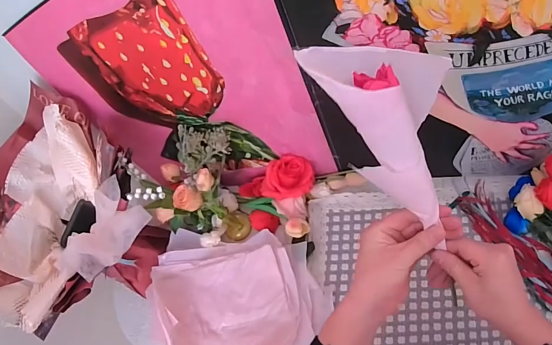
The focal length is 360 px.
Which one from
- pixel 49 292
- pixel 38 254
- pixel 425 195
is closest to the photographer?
pixel 425 195

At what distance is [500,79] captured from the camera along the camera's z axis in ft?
1.373

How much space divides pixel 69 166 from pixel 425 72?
0.576 metres

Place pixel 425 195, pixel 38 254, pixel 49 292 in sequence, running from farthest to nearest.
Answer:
pixel 38 254, pixel 49 292, pixel 425 195

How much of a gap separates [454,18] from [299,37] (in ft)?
0.615

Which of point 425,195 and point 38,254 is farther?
point 38,254

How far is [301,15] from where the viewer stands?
0.405m

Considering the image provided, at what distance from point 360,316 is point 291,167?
0.353 m

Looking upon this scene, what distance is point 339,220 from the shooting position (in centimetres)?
67.7

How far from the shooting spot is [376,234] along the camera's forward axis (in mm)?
373

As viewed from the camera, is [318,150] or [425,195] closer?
[425,195]

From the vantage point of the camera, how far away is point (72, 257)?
19.08 inches

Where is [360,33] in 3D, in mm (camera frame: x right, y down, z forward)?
(96, -171, 410)

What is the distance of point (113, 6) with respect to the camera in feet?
1.362

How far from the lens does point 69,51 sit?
1.605 ft

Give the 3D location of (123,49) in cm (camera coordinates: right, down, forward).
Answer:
(-23.0, -18.5, 48.3)

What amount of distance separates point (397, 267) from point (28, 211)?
2.031 feet

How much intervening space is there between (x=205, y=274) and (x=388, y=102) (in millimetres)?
531

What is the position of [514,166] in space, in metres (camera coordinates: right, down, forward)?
(0.438, -0.024, 0.571)

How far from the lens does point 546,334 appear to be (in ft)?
0.919

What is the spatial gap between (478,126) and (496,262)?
0.928 feet

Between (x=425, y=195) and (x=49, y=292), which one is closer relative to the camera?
(x=425, y=195)

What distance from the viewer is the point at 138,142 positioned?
71.3 centimetres
